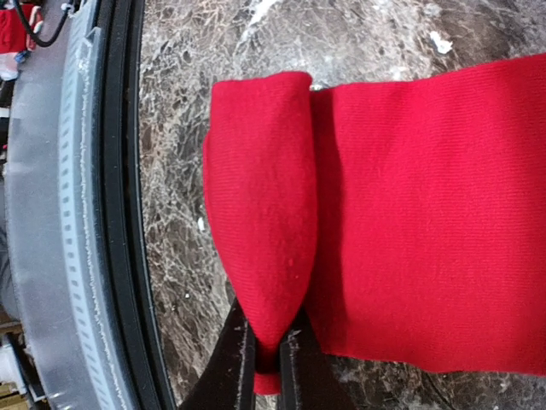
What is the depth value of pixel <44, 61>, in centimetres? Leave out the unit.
26
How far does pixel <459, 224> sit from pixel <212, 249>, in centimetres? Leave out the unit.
9
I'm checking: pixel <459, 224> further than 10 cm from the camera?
Nope.
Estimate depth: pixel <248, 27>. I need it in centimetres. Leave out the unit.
10
